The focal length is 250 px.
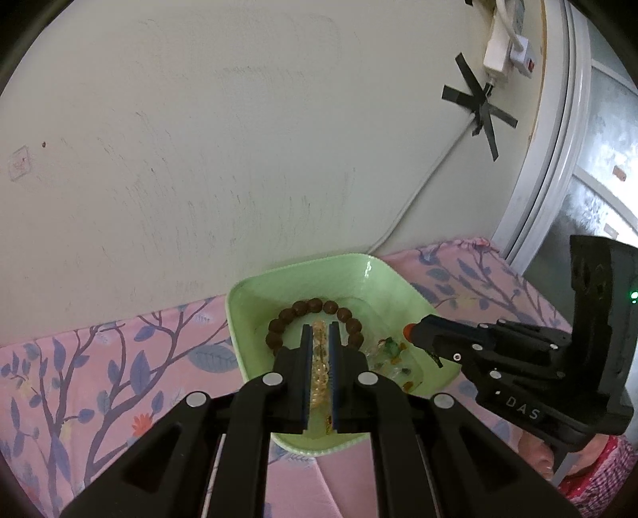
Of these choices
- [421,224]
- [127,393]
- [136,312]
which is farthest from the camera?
[421,224]

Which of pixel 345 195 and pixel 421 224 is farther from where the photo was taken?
pixel 421 224

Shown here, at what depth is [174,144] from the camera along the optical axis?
0.139m

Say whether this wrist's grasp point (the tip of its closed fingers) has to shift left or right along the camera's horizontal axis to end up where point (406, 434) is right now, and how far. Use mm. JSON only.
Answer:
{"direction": "right", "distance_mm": 23}

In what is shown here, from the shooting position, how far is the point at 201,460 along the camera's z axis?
4.7cm

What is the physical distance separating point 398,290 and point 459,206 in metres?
0.206

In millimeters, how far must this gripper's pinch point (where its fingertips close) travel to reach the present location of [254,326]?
117

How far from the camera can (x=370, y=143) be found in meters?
0.208

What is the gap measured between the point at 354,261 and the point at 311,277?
0.172 ft

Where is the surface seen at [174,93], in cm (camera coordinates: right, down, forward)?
(-10.1, -12.4, 11.3)

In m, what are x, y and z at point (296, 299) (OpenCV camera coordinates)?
(-0.025, 0.029, 0.262)

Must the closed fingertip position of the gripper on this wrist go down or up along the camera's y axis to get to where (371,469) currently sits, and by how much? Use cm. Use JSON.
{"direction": "down", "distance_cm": 12.1}

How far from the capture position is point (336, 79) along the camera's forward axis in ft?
0.506

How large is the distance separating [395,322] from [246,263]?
0.554 feet

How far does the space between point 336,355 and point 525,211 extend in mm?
557

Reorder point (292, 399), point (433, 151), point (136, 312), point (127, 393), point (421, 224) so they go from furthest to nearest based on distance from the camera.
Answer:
1. point (421, 224)
2. point (433, 151)
3. point (136, 312)
4. point (127, 393)
5. point (292, 399)

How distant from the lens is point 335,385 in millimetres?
78

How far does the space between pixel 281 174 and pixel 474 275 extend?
34.4 cm

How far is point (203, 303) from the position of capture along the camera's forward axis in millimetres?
248

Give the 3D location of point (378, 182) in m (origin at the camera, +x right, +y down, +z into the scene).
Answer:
(0.063, -0.095, 0.243)

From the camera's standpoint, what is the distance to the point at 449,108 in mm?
209

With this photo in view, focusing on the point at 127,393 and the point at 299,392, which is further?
the point at 127,393

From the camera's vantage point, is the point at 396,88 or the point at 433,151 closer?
the point at 396,88

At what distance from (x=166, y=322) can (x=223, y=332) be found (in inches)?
2.74

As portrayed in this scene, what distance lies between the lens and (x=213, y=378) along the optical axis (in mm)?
195

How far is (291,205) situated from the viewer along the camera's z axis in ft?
0.722

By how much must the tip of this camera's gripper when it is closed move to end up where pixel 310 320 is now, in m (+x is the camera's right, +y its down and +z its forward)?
(-0.009, 0.017, 0.126)
